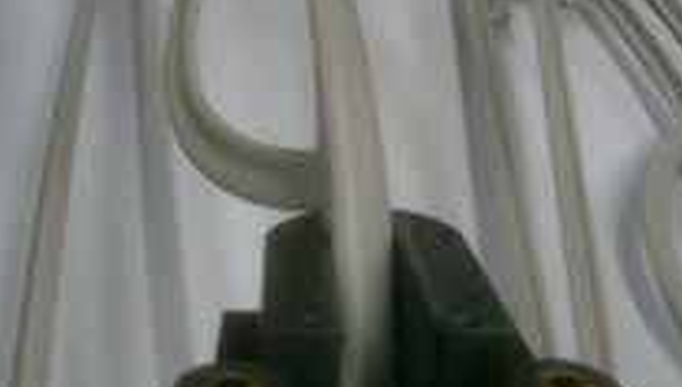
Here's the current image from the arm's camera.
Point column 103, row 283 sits 8.9 inches from the camera.
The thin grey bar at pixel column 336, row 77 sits 4.5 inches from the camera.
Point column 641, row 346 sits 9.9 inches from the camera.
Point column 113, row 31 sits 11.3 inches from the camera.
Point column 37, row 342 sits 8.3 inches from the camera.
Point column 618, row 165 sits 11.7 inches from the camera.
